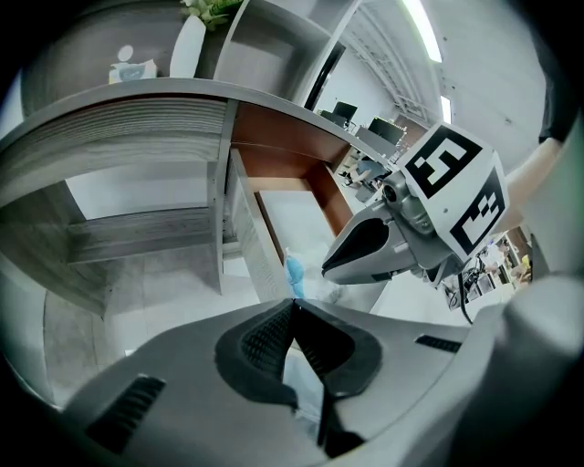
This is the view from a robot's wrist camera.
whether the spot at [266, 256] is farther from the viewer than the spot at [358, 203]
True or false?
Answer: false
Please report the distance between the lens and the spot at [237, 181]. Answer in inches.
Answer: 5.6 in
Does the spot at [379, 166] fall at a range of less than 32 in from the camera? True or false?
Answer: false
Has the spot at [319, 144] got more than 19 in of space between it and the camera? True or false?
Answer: false
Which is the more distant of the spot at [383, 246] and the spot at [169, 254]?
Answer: the spot at [169, 254]
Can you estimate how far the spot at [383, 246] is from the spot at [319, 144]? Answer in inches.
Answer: 7.4 in
